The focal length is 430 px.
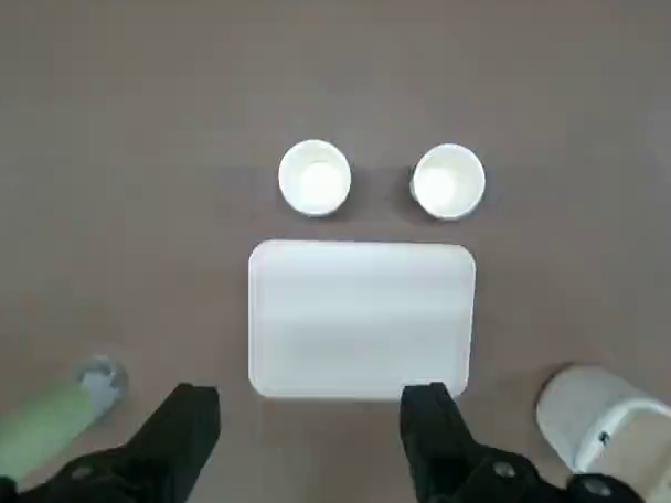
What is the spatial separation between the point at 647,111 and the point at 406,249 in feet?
1.21

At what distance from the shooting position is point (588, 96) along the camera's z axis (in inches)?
21.98

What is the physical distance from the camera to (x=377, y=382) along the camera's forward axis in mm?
592

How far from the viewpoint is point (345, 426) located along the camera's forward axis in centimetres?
60.4

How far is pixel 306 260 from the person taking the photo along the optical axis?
0.58 meters

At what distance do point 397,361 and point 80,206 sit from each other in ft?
1.58

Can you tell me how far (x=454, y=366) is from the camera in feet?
1.93

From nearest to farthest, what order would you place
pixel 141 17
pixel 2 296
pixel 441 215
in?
1. pixel 441 215
2. pixel 141 17
3. pixel 2 296

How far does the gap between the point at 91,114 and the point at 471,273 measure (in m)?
0.55

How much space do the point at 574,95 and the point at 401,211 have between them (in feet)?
0.90

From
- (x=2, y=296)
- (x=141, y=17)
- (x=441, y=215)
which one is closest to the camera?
(x=441, y=215)

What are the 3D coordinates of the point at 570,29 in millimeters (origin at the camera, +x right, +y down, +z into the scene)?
(304, -289, 550)

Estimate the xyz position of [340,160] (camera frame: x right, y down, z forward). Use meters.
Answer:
(0.006, -0.103, 0.485)

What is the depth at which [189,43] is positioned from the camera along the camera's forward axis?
0.55 metres

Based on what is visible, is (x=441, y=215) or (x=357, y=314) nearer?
(x=441, y=215)

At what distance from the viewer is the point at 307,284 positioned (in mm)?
579

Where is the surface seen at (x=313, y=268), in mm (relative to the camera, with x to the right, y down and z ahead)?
(-29, 23, 577)

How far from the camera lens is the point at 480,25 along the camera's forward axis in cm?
55.0

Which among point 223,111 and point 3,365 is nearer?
point 223,111

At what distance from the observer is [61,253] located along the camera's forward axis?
582 mm

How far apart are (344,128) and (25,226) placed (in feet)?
1.48

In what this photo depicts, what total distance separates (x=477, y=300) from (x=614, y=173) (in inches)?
9.84

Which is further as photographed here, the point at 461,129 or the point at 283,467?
the point at 283,467
